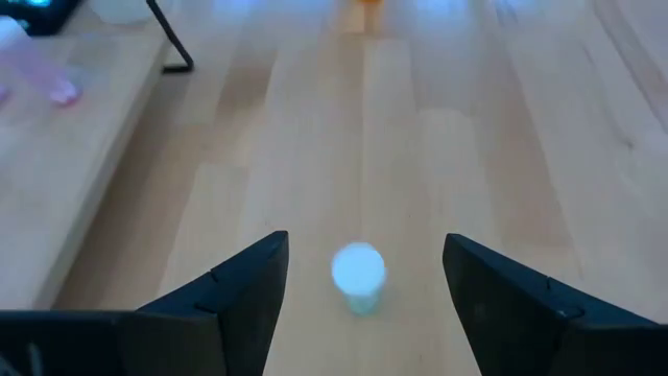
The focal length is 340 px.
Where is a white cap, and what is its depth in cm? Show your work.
Position in the image: (358, 264)
Edge pixels: (359, 242), (359, 295)
Span in pixels = 295 - 242 = 53 px
Physical span ≈ 2.6 cm
Depth = focal length * physical span / span in pixels = 340 * 2.6 / 53 = 16.7 cm
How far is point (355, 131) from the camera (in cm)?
29.1
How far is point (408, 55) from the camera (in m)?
0.335
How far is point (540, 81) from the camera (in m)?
0.300
